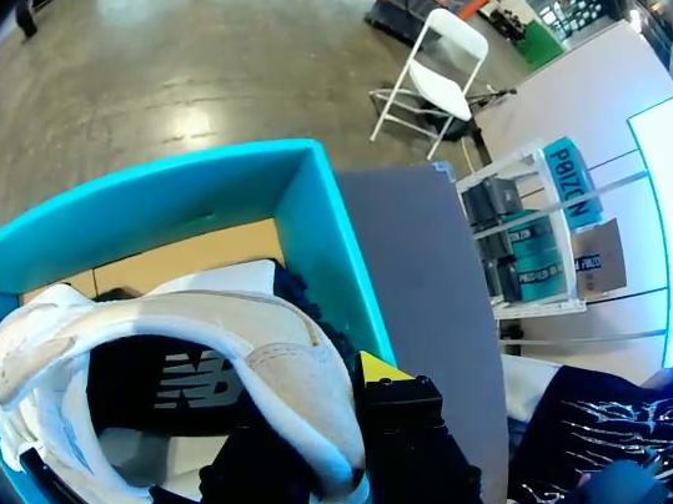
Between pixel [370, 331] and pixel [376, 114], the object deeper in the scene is pixel [376, 114].
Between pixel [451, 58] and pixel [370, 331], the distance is 3.45 m.
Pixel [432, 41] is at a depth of 1.86 m.
